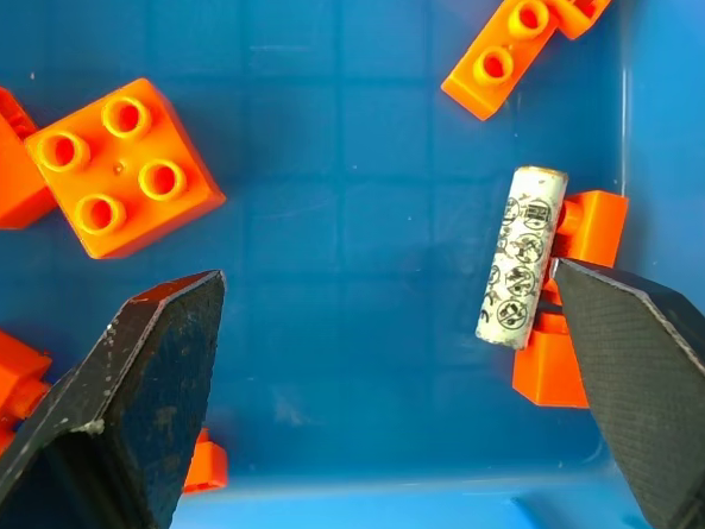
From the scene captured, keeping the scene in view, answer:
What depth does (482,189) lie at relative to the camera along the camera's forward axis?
141 millimetres

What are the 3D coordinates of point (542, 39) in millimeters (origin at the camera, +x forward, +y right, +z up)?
(129, 53, 63)

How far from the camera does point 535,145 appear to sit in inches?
5.55

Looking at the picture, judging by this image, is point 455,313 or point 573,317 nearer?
point 573,317

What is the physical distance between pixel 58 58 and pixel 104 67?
1.3 cm

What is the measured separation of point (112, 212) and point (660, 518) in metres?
0.120

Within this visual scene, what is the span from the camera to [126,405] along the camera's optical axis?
6.0cm

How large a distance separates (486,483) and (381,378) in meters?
0.044

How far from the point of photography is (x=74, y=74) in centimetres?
12.9

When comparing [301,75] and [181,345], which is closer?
[181,345]

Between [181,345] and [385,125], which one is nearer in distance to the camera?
[181,345]

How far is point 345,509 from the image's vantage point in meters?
0.130

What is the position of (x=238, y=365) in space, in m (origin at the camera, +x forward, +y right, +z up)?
(0.135, -0.033, -0.029)

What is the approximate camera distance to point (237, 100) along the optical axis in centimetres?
13.4

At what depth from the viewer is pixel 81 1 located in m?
0.130

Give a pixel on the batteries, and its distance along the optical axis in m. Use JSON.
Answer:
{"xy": [517, 257], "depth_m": 0.131}

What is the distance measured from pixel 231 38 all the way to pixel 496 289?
10.5 centimetres

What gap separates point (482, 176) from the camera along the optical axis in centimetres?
14.1
